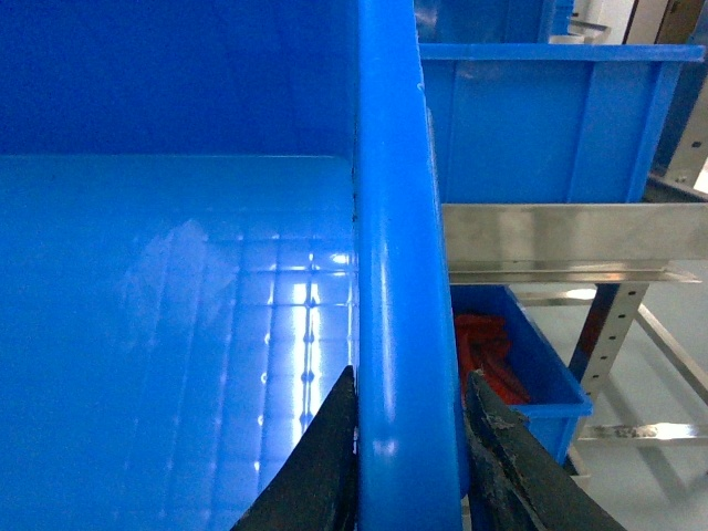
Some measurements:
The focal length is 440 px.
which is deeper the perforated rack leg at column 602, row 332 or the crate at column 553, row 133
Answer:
The perforated rack leg.
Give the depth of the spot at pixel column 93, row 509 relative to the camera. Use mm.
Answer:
~207mm.
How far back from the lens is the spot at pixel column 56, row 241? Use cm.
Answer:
~26.9cm.
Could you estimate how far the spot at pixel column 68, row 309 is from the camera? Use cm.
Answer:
~25.1cm.
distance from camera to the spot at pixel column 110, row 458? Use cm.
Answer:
~21.8cm.
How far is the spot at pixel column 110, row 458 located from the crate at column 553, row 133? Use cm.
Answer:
~46.6cm.
